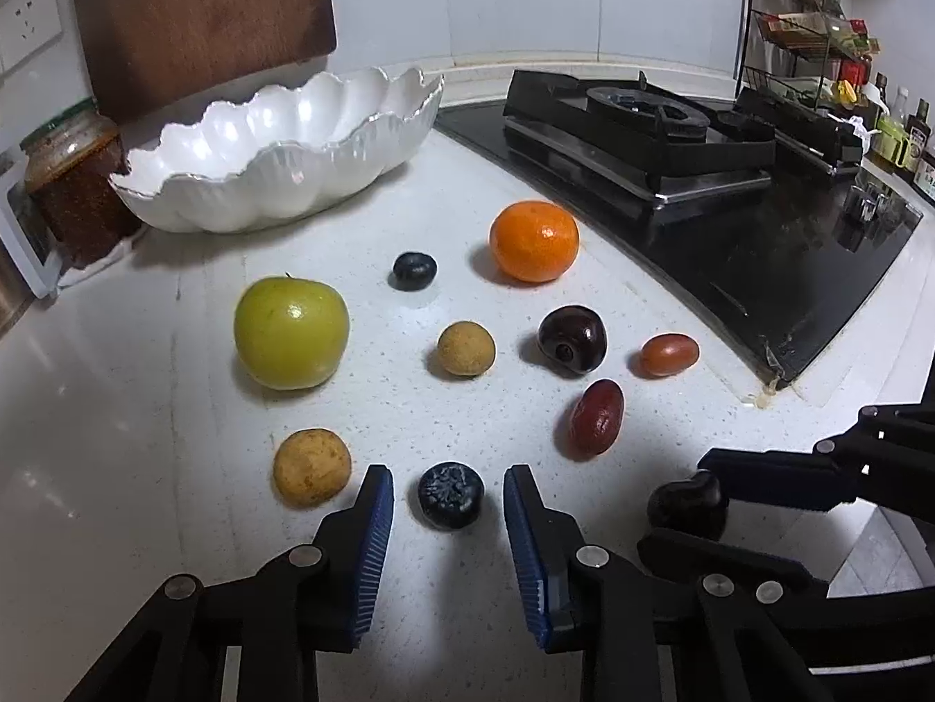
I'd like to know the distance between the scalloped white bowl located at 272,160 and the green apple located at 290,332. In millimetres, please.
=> roughly 116 millimetres
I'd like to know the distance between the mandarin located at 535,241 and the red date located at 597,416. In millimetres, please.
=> roughly 92 millimetres
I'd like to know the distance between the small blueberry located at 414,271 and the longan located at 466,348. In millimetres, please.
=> roughly 65 millimetres
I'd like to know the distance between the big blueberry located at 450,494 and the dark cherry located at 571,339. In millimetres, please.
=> roughly 76 millimetres
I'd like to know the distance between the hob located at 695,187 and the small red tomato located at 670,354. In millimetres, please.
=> roughly 189 millimetres
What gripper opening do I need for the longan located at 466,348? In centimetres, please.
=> roughly 2.3 centimetres
